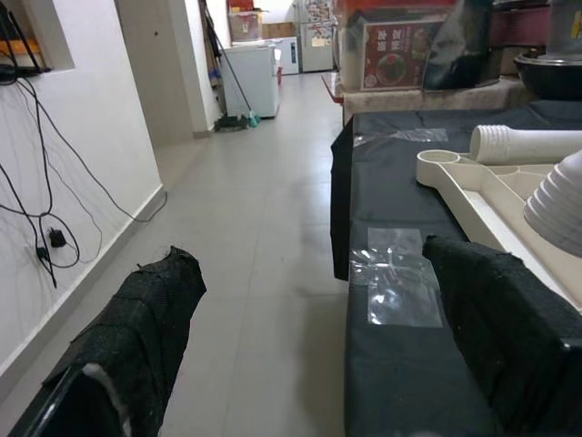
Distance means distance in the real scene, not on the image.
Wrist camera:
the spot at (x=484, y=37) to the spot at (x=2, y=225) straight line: 160.2 centimetres
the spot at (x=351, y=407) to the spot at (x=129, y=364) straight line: 20.6 centimetres
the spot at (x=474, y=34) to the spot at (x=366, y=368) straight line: 118.6 centimetres
